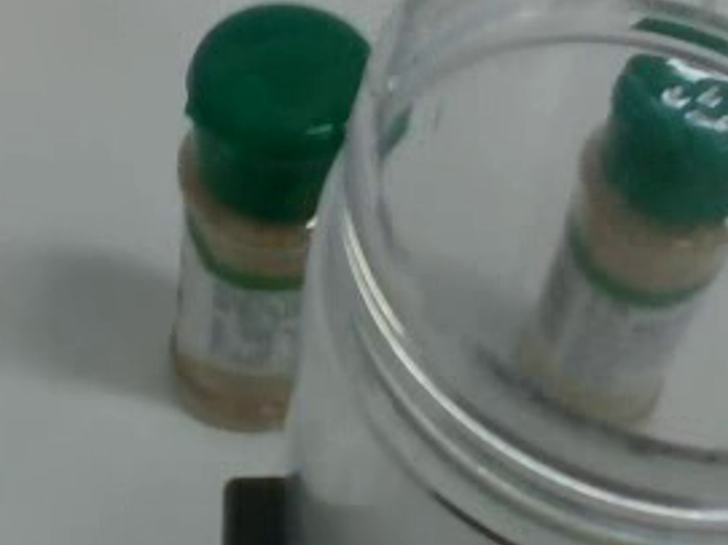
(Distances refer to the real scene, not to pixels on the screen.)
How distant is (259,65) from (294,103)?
0.035ft

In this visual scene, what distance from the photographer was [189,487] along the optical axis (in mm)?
361

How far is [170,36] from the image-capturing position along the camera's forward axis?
0.44 meters

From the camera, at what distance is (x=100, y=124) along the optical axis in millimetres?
418

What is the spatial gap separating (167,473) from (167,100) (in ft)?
0.36

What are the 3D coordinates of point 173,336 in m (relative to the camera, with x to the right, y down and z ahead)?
(-0.044, 0.015, 0.369)

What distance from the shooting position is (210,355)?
35.1cm

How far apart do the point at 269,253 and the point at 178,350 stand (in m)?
0.06

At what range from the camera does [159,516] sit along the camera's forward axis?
35.6 centimetres

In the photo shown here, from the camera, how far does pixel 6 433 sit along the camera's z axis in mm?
363

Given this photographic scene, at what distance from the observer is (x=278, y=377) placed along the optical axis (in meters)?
0.35

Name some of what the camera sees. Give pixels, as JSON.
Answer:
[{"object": "clear jar", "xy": [667, 350]}]

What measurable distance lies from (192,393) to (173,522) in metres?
0.03

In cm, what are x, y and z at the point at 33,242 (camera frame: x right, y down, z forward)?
(-8.1, -0.7, 39.4)

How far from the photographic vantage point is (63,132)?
415 mm
